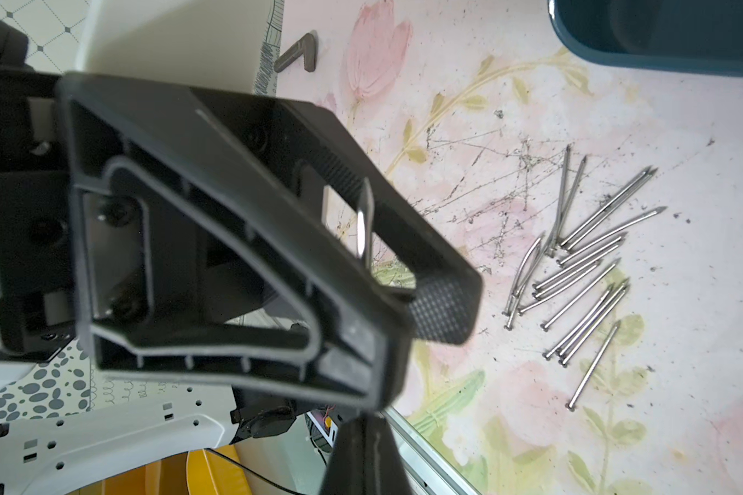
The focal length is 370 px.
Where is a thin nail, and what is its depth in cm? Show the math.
Pixel: (592, 268)
Endpoints: (518, 314), (598, 264)
Size in pixels = sqrt((598 - 518)^2 + (314 - 264)^2) = 94 px
Real size ≈ 7.0 cm
Depth = focal length * real size / size in pixels = 370 * 7.0 / 94 = 27.6 cm
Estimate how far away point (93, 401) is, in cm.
63.9
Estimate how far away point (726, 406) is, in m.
0.216
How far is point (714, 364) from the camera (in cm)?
21.9
